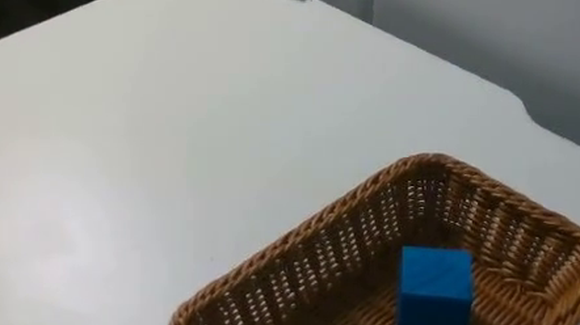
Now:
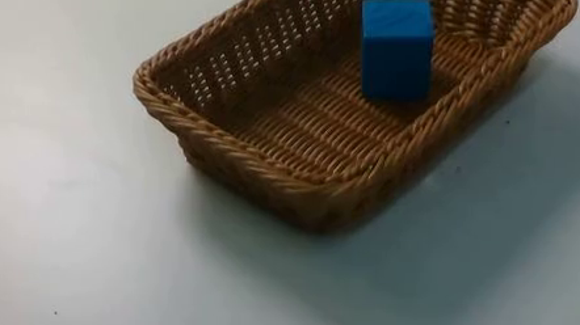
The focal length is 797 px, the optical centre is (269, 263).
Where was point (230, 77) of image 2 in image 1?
[264, 310]
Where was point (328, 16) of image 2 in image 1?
[367, 242]
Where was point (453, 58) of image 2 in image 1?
[490, 299]
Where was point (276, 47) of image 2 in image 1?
[312, 277]
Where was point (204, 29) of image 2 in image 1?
[243, 269]
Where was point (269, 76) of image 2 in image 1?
[304, 305]
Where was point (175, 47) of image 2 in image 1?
[213, 289]
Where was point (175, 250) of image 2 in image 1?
out of view
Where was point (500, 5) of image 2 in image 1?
[541, 252]
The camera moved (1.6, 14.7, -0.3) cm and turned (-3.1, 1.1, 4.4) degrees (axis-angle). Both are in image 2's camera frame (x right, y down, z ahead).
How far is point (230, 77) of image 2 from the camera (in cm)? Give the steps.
Match in image 1: (264, 310)
Lens distortion: small
With the camera's turn undone = (264, 310) rotated by (3.1, -1.1, -4.4) degrees = (251, 268)
Parallax in y = 268 - 77 = 191 px
Pixels from centre = 268 - 263 = 5 px
Depth = (focal length * move down - pixels from centre * move ahead) / parallax = (797 * 14.7 - 5 * (-0.3)) / 191 = (11715.9 - (-1.5)) / 191 = 11717.4 / 191 = 61.3 cm
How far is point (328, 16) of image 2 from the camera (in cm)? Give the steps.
Match in image 1: (367, 242)
Lens distortion: small
With the camera's turn undone = (367, 242) rotated by (3.1, -1.1, -4.4) degrees = (348, 192)
Parallax in y = 192 - 16 = 176 px
Pixels from centre = 192 - 263 = -71 px
Depth = (focal length * move down - pixels from centre * move ahead) / parallax = (797 * 14.7 - (-71) * (-0.3)) / 176 = (11715.9 - 21.3) / 176 = 11694.6 / 176 = 66.4 cm
